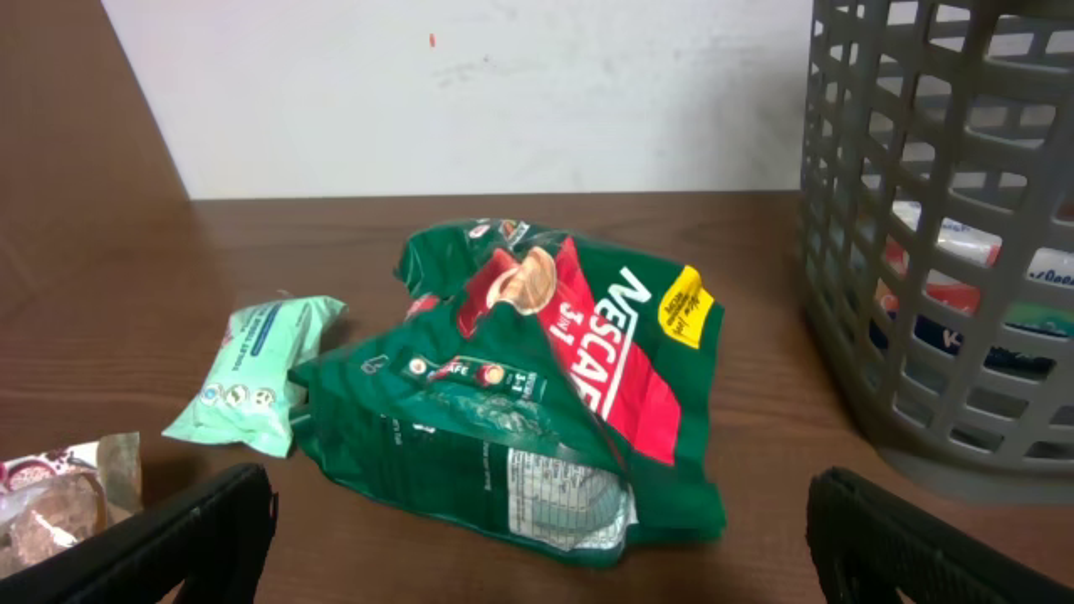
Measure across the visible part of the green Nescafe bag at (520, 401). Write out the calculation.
Physical span ≈ 17.7 cm
Edges: (484, 531), (568, 233)
Apparent span = sqrt((568 - 484)^2 + (531 - 233)^2) = 310 px
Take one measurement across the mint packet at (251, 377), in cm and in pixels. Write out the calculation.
Physical span ≈ 10.0 cm
Edges: (225, 443), (282, 300)
Apparent span = sqrt((282 - 225)^2 + (443 - 300)^2) = 154 px
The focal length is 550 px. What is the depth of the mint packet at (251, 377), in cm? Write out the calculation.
Distance = focal length * physical span / apparent span = 550 * 10.0 / 154 = 35.7 cm
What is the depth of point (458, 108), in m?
0.583
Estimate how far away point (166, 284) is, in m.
0.513
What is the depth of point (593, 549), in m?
0.246
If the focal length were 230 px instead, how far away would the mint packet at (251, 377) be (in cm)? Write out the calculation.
Distance = focal length * physical span / apparent span = 230 * 10.0 / 154 = 14.9 cm
